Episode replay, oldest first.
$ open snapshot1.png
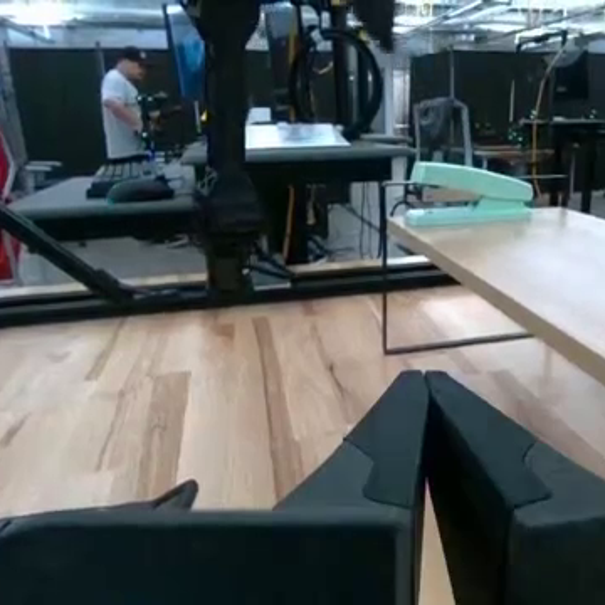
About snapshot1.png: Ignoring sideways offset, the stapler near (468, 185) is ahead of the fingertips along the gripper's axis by 427 mm.
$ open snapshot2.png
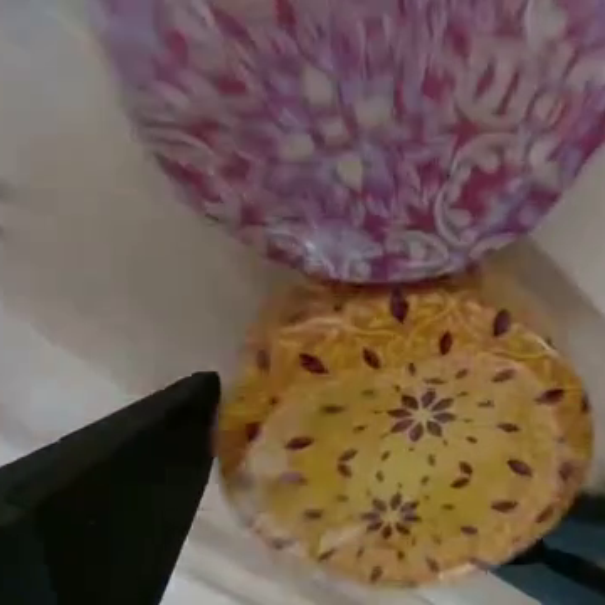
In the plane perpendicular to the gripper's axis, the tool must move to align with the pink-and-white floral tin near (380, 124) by 10 mm to the left and 53 mm up.
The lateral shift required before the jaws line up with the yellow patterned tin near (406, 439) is 6 mm to the left.
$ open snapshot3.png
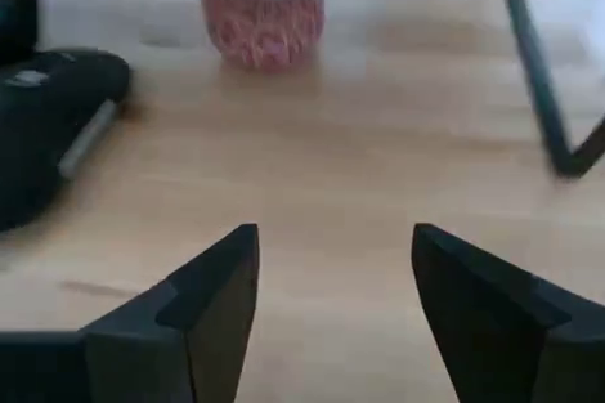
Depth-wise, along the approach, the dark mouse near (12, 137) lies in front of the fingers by 69 mm.
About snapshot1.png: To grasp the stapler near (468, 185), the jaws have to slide right.
